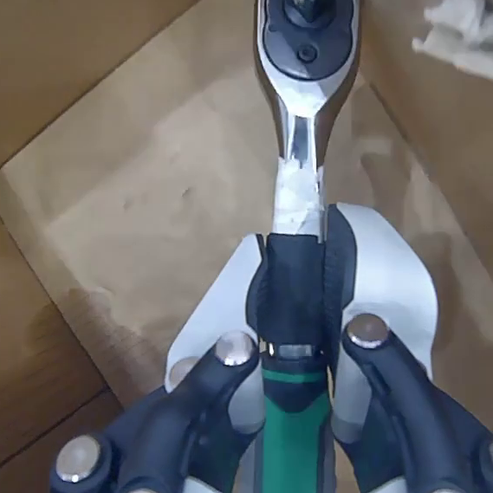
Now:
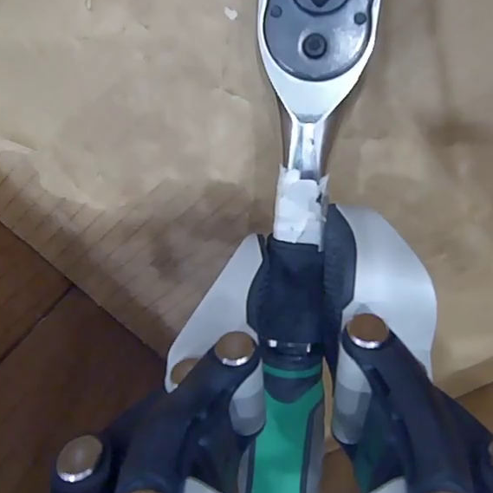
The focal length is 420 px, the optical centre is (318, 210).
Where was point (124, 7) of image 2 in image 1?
[188, 226]
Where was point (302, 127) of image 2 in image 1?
moved
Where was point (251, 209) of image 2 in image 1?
hidden
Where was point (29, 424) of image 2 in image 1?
hidden
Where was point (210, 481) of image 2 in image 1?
on the gripper
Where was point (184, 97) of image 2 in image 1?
[210, 276]
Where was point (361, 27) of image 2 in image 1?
moved
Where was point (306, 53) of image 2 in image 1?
moved
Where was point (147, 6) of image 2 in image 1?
[201, 227]
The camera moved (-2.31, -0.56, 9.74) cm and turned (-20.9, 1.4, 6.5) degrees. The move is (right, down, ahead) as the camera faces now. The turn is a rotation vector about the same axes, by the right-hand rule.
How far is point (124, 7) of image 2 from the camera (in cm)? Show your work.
Match in image 1: (188, 226)
Lens distortion: too large to triangulate
Estimated depth ~ 11.9 cm
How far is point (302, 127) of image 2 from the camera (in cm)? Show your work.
Match in image 1: it moved, so can't triangulate
Estimated depth ~ 10.3 cm
